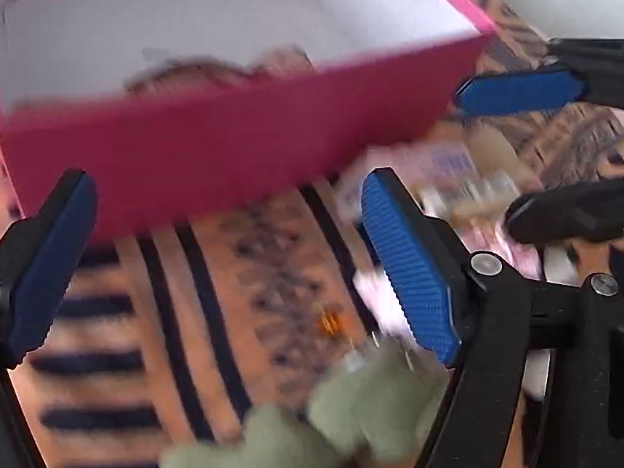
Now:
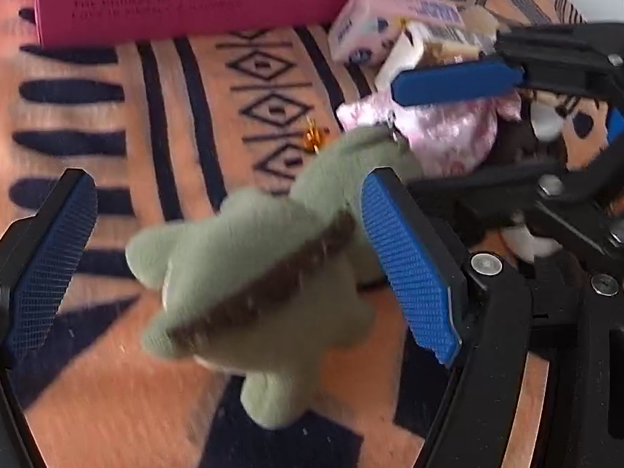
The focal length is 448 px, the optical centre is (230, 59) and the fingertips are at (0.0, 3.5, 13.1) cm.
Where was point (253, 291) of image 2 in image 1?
out of view
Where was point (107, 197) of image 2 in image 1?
[132, 415]
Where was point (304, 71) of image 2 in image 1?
[313, 243]
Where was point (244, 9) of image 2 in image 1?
[244, 181]
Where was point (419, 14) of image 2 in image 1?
[430, 174]
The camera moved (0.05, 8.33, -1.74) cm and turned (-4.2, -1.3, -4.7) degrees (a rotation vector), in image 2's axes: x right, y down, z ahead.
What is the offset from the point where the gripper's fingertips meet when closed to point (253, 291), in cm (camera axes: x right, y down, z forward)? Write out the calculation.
In image 1: out of view, so can't triangulate
Estimated depth ≈ 10.6 cm
Right of the camera ≈ 0.6 cm
Down from the camera ≈ 6.1 cm
From the fingertips = (right, down, depth) − fingertips = (0.6, 6.1, 10.6) − (0.0, 3.5, 13.1) = (0.6, 2.6, -2.5) cm
Between the fingers? no
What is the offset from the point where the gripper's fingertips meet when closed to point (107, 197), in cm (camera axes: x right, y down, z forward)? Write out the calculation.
In image 1: (132, 415)
Lens distortion: too large to triangulate
Estimated depth ≈ 17.9 cm
Right of the camera ≈ -5.3 cm
Down from the camera ≈ 5.9 cm
From the fingertips = (right, down, depth) − fingertips = (-5.3, 5.9, 17.9) − (0.0, 3.5, 13.1) = (-5.3, 2.4, 4.8) cm
Between the fingers? no
